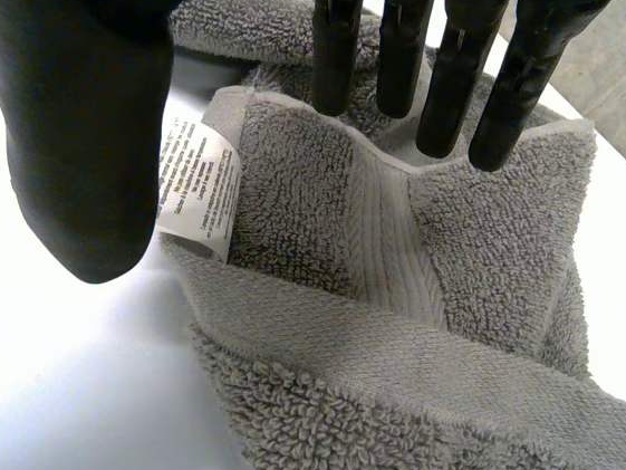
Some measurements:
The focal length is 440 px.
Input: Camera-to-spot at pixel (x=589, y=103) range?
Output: 24.9 in
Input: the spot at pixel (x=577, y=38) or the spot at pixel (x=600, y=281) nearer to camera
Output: The spot at pixel (x=600, y=281)
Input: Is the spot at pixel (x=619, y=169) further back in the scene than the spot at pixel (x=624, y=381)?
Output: Yes
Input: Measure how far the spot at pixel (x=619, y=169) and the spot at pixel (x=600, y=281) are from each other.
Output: 10.6 in
